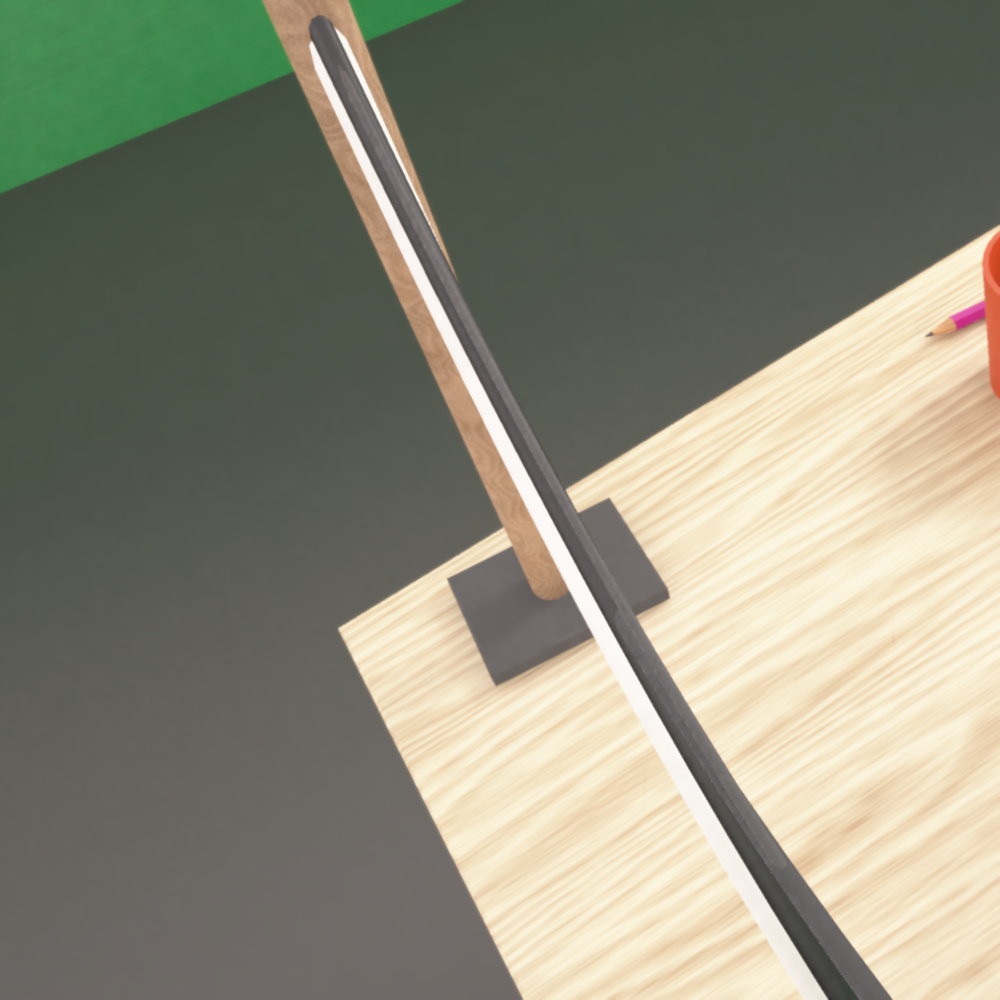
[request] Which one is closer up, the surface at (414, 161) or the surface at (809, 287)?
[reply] The surface at (809, 287)
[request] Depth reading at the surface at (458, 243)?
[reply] 2.11 meters
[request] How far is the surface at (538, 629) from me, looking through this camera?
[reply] 0.56 meters
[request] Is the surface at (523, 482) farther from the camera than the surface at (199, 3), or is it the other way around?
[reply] The surface at (199, 3)
